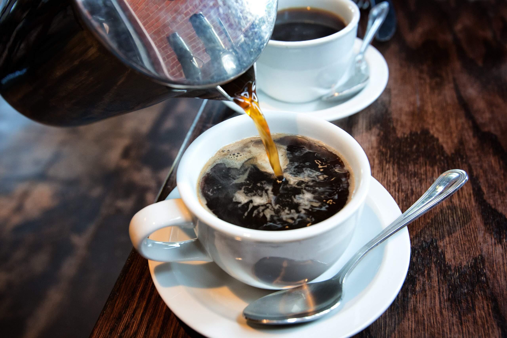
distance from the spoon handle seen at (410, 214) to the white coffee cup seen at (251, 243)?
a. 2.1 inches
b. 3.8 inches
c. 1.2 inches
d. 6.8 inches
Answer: b
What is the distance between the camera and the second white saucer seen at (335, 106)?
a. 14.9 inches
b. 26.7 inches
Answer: a
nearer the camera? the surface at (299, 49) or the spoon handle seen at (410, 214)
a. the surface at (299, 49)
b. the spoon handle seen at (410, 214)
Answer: b
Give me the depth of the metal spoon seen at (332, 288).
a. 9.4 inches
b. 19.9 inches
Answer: a
